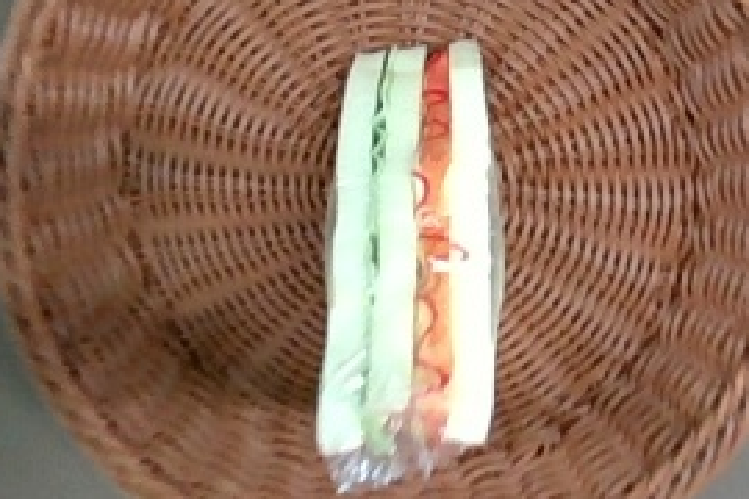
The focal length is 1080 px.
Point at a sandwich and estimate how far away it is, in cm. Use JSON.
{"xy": [414, 256], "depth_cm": 33.1}
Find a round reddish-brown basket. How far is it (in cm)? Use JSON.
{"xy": [642, 164], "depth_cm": 40.6}
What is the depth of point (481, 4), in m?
0.396
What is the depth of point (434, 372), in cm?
31.2
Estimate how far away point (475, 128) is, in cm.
35.6
